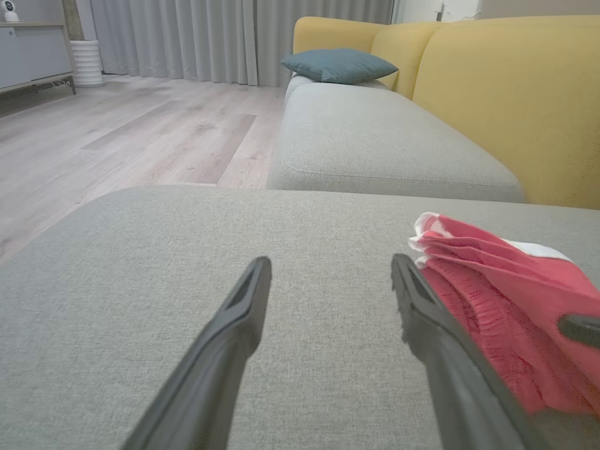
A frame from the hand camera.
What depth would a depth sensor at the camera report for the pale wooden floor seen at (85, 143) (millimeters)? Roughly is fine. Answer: Approximately 1634 mm.
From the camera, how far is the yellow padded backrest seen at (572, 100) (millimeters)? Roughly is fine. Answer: I'd say 557 mm.
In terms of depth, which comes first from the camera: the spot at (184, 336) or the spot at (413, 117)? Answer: The spot at (184, 336) is closest.
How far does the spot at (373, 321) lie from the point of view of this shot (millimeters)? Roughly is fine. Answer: I'd estimate 228 mm.
